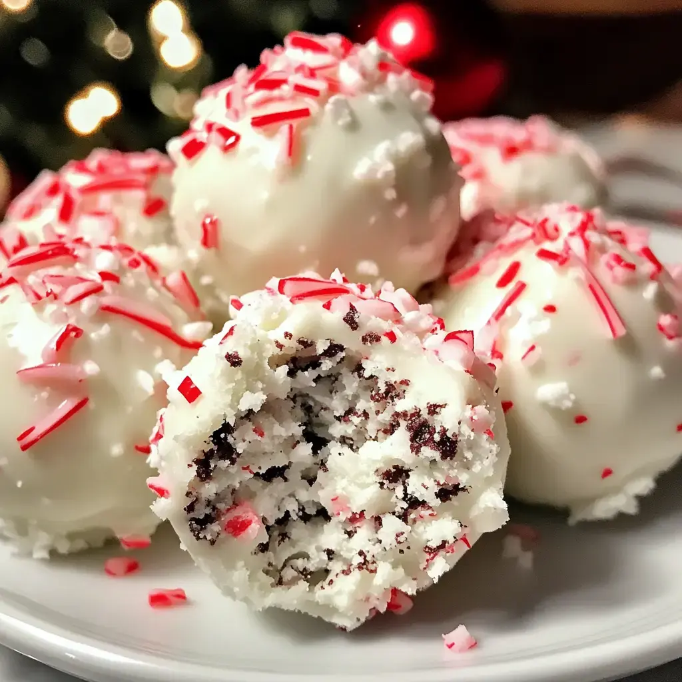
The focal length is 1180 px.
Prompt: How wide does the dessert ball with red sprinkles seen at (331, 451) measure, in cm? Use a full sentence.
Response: Measured across, the dessert ball with red sprinkles seen at (331, 451) comes to 3.7cm.

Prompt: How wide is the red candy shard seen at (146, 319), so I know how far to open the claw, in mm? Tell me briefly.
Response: The red candy shard seen at (146, 319) is roughly 2mm across.

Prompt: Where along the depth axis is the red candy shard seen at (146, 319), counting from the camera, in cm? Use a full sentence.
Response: The estimated depth of the red candy shard seen at (146, 319) from the camera is 13.7cm.

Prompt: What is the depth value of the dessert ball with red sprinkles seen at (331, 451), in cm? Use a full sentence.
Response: Along the camera's viewing axis, the dessert ball with red sprinkles seen at (331, 451) is 12.5cm out.

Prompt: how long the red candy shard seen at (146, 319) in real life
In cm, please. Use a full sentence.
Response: The object referred to as the red candy shard seen at (146, 319) is roughly 1.3cm long.

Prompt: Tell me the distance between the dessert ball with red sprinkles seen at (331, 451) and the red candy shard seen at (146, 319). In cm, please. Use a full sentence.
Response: Measured in 3D, the distance from the dessert ball with red sprinkles seen at (331, 451) to the red candy shard seen at (146, 319) is 2.8cm.

